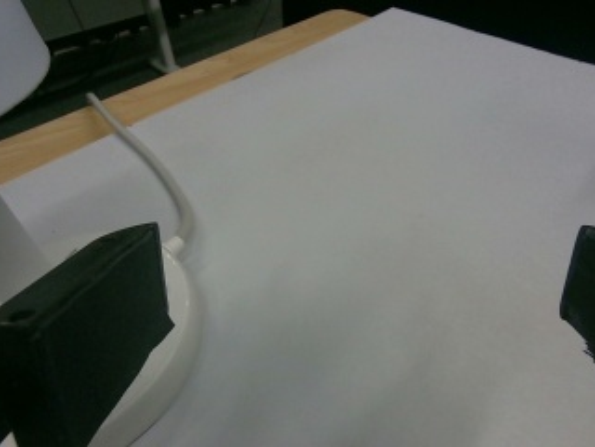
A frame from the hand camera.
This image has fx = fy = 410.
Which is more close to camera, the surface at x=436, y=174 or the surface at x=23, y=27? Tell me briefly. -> That would be the surface at x=23, y=27.
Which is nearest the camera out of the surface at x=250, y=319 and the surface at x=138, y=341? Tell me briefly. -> It's the surface at x=138, y=341.
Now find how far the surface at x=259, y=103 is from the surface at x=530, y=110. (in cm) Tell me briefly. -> That's roughly 25 cm.
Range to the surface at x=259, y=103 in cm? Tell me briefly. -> Approximately 38 cm.
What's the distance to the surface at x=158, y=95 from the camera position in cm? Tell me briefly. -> 41 cm, roughly.
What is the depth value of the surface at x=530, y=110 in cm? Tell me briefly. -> Roughly 36 cm from the viewpoint.
